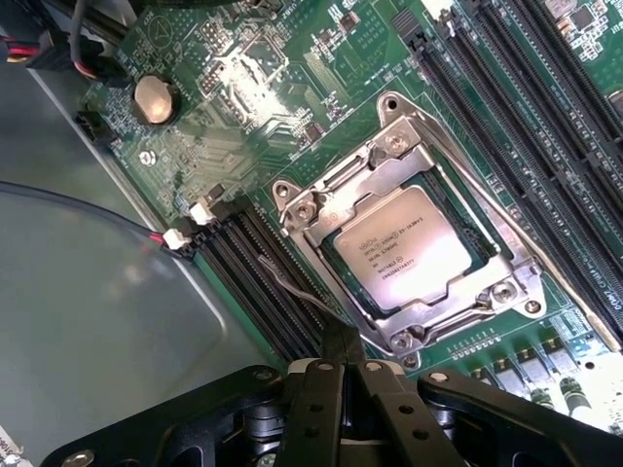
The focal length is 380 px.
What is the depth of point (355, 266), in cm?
15.9
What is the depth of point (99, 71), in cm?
16.1
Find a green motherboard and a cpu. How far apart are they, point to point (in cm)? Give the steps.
Green motherboard: pixel (244, 146), depth ≈ 16.7 cm
Cpu: pixel (409, 248), depth ≈ 14.9 cm
Gap across the image ≈ 8.0 cm
Depth gap = 16.7 - 14.9 = 1.8 cm
Distance = sqrt(gap across the image^2 + depth gap^2) = sqrt(8.0^2 + 1.8^2) = 8.2 cm
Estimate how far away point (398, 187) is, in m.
0.145
